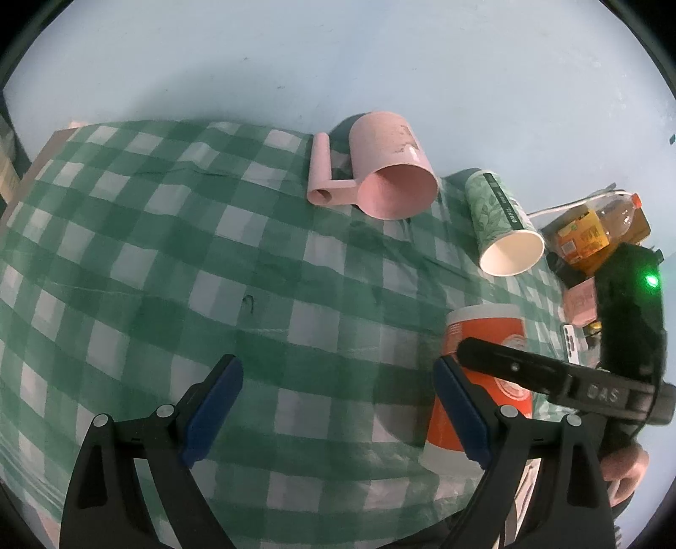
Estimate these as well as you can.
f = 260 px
> From where this photo was taken, how far away is the point at (x=428, y=87)?
201 mm
> From where this photo was taken, how far away is the point at (x=323, y=476)?
139 mm
> From where this photo was taken, how far away is the point at (x=311, y=99)?
218 mm
> From where this photo was taken, how far away is the point at (x=176, y=326)?
141 mm
